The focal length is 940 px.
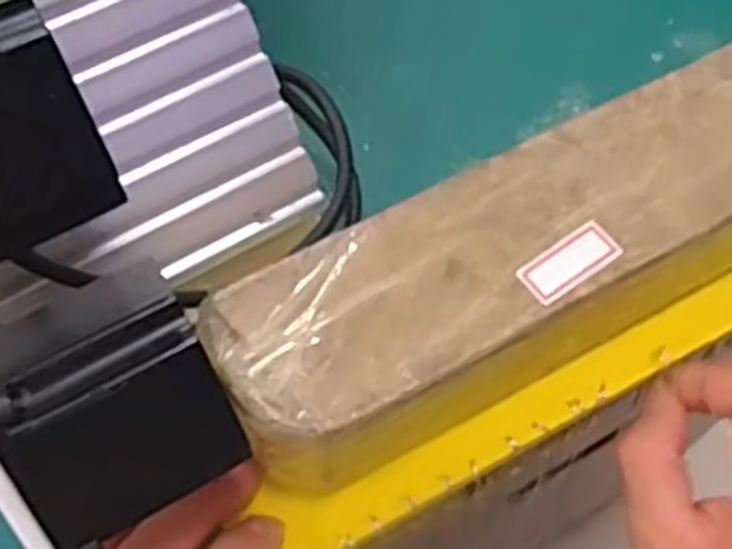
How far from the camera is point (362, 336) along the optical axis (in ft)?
0.93

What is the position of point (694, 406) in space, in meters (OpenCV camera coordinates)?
(0.117, 0.046, 0.334)

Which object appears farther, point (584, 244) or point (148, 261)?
point (148, 261)

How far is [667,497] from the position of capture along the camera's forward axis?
1.045 feet

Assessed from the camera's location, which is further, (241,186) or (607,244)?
(241,186)

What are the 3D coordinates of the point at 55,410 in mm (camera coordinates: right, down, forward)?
(-74, 32, 224)

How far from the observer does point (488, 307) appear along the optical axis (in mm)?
288

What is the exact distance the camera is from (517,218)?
30.3 cm

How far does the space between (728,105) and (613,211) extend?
6.3 centimetres

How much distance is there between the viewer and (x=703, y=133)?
0.32 meters

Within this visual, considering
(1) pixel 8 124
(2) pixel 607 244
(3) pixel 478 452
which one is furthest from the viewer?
(3) pixel 478 452

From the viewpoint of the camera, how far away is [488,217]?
0.995ft

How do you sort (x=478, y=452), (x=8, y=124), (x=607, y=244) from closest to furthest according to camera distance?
(x=8, y=124), (x=607, y=244), (x=478, y=452)

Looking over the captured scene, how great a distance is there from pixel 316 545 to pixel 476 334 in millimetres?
93

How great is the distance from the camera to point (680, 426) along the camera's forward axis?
0.33 meters

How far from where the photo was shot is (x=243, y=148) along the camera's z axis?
0.35 m

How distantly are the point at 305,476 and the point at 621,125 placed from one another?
0.522 ft

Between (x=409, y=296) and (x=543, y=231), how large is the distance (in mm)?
50

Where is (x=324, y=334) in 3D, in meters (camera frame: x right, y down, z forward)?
(-0.013, 0.018, 0.283)

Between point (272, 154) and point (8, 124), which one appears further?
point (272, 154)

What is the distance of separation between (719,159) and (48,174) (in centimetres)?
21.9

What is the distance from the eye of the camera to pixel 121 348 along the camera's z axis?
0.23m

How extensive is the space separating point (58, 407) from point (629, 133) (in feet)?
0.67
